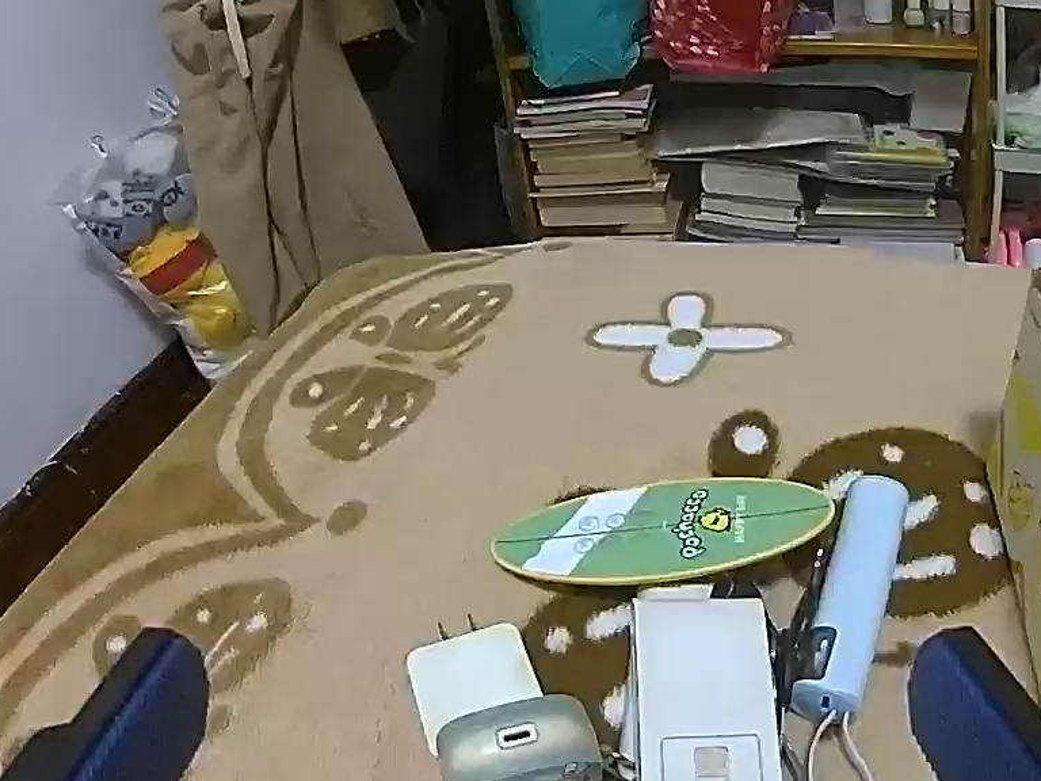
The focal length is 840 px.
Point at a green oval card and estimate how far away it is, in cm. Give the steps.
Pixel: (663, 534)
Opposite edges: (494, 556), (835, 511)
Apparent span = sqrt((835 - 494)^2 + (556 - 511)^2) = 344 px
Actual span ≈ 14.8 cm
Depth = focal length * actual span / apparent span = 840 * 14.8 / 344 = 36.1 cm
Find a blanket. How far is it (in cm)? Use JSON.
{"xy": [437, 351], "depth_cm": 54.7}
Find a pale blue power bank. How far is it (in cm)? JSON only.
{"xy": [853, 595], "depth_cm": 30.5}
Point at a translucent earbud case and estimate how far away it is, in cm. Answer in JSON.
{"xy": [511, 751], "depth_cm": 24.6}
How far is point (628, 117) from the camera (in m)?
1.13
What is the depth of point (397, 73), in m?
1.23
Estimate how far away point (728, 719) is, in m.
0.27
